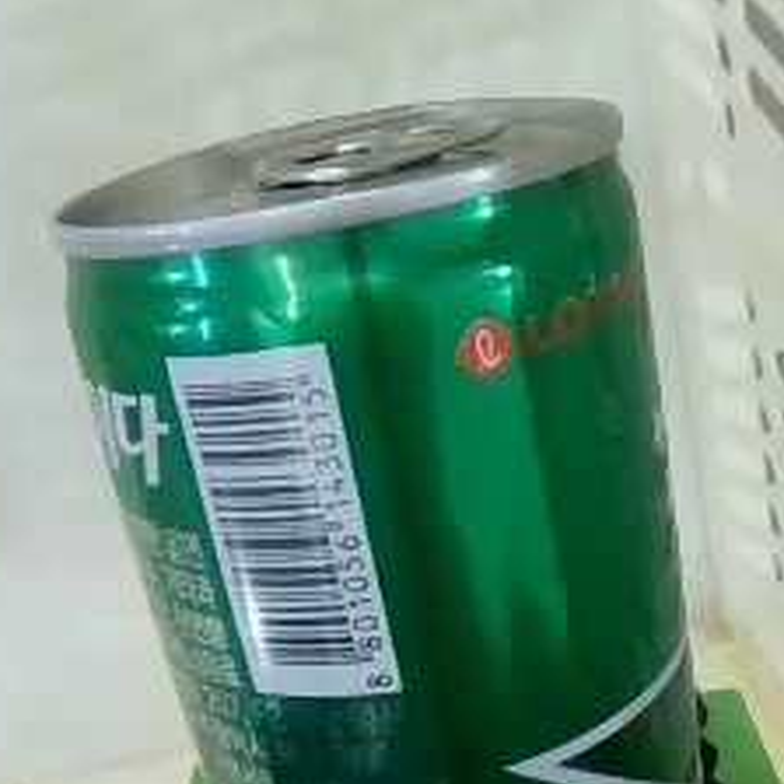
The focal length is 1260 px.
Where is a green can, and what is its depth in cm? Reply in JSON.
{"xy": [365, 327], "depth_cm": 9.3}
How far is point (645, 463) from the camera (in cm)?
11.2
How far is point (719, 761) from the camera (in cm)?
13.6
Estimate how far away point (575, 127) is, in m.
0.11
